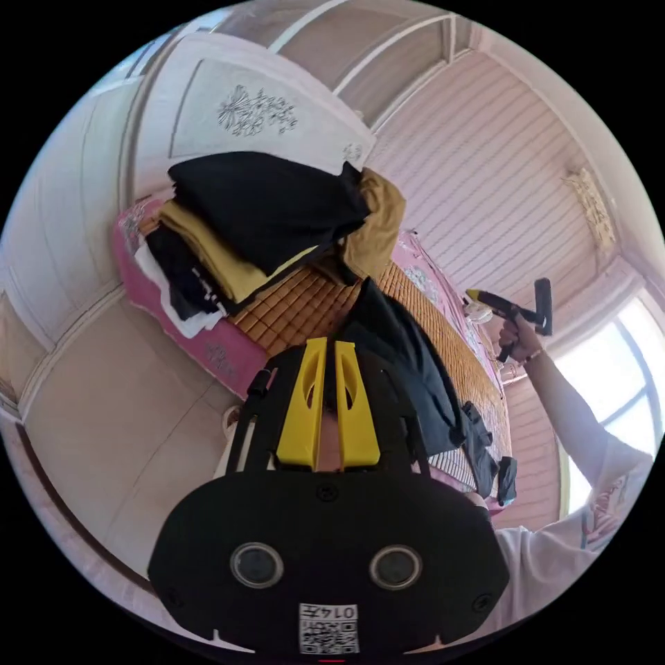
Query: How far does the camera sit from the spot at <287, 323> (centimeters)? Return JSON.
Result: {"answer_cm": 39}
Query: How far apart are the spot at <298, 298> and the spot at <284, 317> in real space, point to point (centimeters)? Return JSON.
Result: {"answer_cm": 7}
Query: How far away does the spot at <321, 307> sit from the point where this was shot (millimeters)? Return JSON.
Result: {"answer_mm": 464}
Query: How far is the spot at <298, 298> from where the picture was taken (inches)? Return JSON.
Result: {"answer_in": 17}
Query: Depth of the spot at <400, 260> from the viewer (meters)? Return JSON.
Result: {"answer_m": 1.08}
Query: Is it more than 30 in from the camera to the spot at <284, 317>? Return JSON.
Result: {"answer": false}
